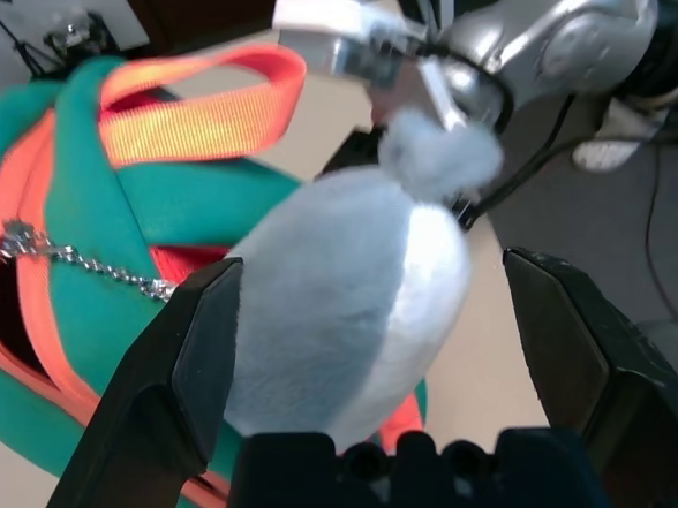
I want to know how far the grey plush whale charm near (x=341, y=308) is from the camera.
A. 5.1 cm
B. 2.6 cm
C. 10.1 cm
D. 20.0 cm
C
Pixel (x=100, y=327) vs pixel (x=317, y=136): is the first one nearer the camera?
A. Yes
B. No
A
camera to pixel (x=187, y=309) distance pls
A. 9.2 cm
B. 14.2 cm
A
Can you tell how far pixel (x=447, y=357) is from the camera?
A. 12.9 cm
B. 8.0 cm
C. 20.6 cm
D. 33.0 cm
D
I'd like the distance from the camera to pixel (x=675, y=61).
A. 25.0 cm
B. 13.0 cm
A
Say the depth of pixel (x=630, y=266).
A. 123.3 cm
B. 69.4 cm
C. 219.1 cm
A
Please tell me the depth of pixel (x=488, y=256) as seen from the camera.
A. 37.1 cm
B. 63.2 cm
A
